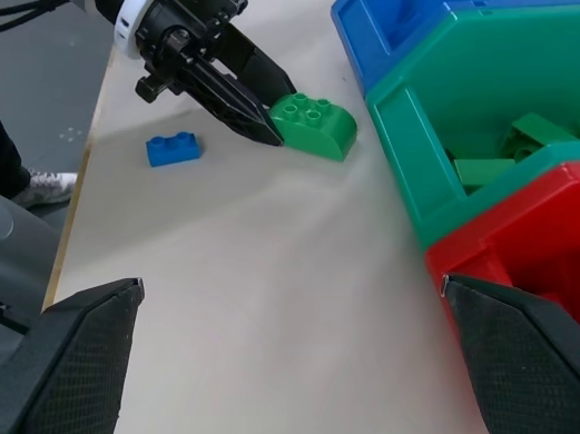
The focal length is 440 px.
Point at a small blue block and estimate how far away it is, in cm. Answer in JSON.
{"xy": [165, 150], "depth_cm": 28.0}
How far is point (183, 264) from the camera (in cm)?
24.4
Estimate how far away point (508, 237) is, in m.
0.171
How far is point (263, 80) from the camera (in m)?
0.297
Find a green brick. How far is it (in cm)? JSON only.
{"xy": [314, 127], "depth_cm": 27.5}
